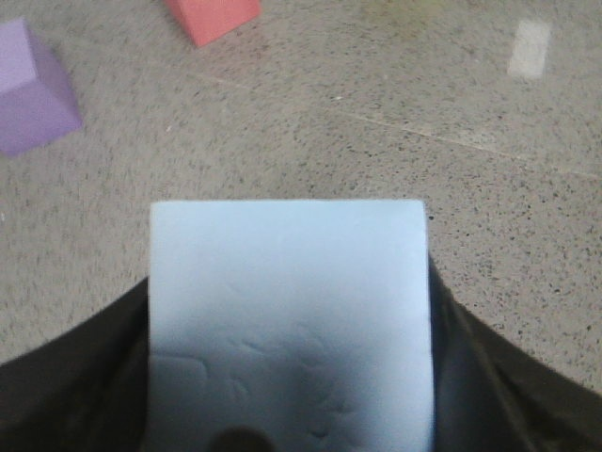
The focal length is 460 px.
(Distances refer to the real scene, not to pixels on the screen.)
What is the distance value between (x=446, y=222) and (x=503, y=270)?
0.05 metres

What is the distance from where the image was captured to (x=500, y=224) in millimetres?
307

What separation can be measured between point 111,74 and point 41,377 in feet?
1.20

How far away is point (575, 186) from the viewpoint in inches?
12.31

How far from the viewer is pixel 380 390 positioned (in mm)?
87

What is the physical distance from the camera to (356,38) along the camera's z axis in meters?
0.38

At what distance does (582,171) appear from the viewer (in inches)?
12.46

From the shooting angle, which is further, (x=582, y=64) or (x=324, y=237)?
(x=582, y=64)

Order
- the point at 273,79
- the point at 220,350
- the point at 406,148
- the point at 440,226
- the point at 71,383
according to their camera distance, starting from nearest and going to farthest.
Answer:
the point at 71,383 < the point at 220,350 < the point at 440,226 < the point at 406,148 < the point at 273,79

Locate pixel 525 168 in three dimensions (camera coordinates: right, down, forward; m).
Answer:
(0.155, -0.026, 0.321)

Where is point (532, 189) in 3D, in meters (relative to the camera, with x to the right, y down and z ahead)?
(0.156, -0.010, 0.315)

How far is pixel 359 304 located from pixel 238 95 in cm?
30.3

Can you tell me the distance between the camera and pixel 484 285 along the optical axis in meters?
0.29

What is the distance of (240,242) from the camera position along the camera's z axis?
9.1 cm

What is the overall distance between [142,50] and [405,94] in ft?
0.73

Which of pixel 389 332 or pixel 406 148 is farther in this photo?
pixel 406 148

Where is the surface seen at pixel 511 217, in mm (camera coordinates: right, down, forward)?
(139, 9, 308)

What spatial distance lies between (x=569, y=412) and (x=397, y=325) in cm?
3.2

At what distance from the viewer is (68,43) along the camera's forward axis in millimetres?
403

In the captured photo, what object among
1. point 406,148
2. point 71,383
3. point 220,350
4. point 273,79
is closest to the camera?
point 71,383

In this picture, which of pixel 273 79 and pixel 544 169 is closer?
pixel 544 169

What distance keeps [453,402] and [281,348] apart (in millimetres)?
33

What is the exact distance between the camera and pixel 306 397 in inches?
3.42
